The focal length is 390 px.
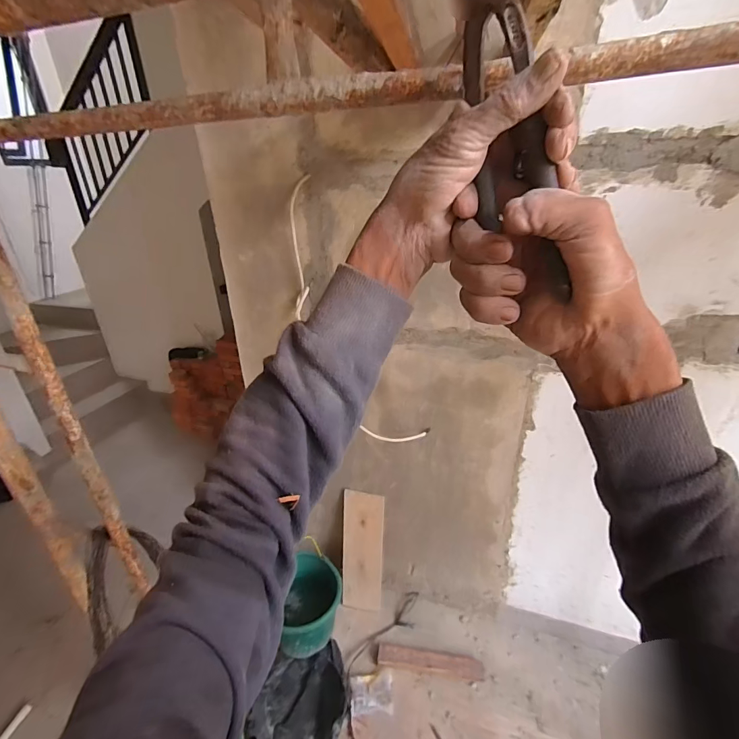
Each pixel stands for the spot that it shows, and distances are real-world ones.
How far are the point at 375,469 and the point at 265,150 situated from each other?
3.250ft

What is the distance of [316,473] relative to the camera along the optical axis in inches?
10.88

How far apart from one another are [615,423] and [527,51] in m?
0.223

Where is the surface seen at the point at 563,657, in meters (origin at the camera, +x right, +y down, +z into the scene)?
(0.630, 0.934, 1.269)

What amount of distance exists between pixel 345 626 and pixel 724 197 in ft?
5.270

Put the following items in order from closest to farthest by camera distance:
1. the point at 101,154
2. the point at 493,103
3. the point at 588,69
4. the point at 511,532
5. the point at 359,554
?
the point at 493,103, the point at 588,69, the point at 511,532, the point at 359,554, the point at 101,154

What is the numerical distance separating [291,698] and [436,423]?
0.970m

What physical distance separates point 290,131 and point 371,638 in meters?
1.610

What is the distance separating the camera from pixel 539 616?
1300mm

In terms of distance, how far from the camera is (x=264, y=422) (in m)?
0.258

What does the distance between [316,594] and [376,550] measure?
0.254 meters

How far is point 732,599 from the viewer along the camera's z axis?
0.689ft

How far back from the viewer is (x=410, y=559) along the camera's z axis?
1.437 m

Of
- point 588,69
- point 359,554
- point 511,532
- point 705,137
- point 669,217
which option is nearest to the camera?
point 588,69

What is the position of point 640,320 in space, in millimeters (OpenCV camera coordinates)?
(152, -27, 219)

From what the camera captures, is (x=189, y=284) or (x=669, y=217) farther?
(x=189, y=284)

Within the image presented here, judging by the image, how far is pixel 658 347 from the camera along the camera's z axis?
22.1cm

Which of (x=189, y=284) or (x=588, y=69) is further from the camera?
(x=189, y=284)

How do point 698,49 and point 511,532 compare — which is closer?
point 698,49

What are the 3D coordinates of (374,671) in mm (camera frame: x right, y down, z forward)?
(16, 970, 1257)

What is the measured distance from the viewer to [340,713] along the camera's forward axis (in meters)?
1.131

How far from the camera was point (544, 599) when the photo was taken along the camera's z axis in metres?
1.267

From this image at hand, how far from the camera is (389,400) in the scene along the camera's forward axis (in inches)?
46.31
